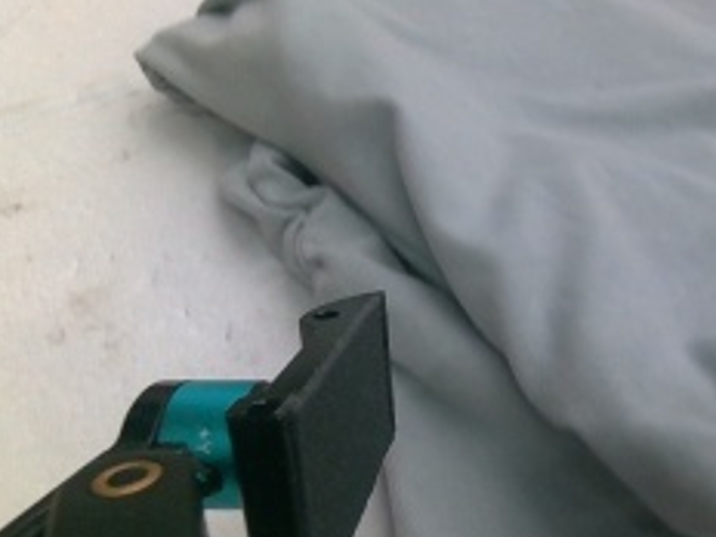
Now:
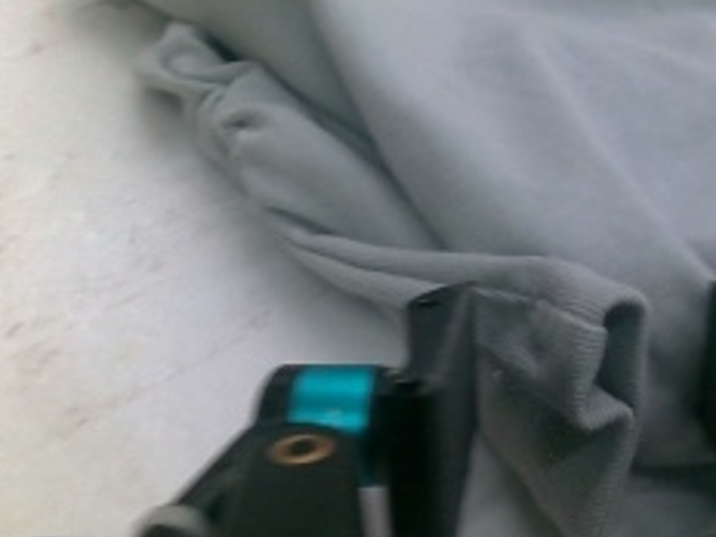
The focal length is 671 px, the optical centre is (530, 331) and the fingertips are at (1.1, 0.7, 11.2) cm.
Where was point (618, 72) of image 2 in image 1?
[643, 190]
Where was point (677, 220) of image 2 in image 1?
[695, 320]
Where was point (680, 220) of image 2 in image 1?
[698, 320]
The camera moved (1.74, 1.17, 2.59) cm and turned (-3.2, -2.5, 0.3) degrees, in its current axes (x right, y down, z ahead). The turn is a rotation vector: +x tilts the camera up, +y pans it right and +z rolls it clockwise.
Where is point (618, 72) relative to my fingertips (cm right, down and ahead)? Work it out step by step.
Same point in image 1: (643, 190)
Lens distortion: small
Corrected for the turn = (643, 190) rotated by (3.2, 2.5, -0.3) degrees = (674, 148)
Disparity in y = 148 - 72 = 76 px
Pixels from centre = 148 - 331 = -183 px
Depth = (focal length * move down - pixels from centre * move ahead) / disparity = (671 * 1.17 - (-183) * 2.59) / 76 = (785.07 - (-473.97)) / 76 = 1259.04 / 76 = 16.6 cm
Right of the camera = (x - centre x) * depth / focal length = (618 - 530) * 16.6 / 671 = 2.2 cm
Down from the camera = (y - centre y) * depth / focal length = (72 - 331) * 16.6 / 671 = -6.4 cm
From the fingertips = (right, down, depth) - fingertips = (2.2, -6.4, 16.6) - (1.1, 0.7, 11.2) = (1.1, -7.1, 5.4) cm
Between the fingers? no
